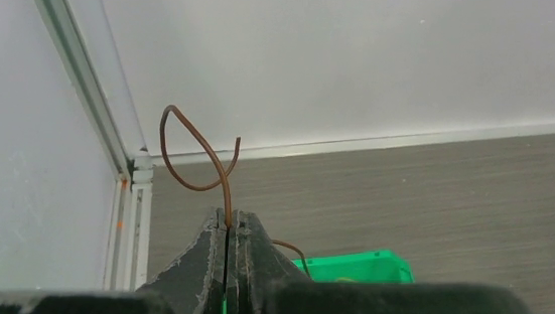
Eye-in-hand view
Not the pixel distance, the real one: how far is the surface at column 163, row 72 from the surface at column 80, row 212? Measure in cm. 23.9 centimeters
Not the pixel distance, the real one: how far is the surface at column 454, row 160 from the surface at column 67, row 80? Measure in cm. 64.0 centimeters
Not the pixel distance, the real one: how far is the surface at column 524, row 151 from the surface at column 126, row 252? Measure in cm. 70.2 centimeters
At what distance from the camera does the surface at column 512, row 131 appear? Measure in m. 0.828 meters
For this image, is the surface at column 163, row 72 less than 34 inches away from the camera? yes
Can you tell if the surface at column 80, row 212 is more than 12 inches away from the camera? yes
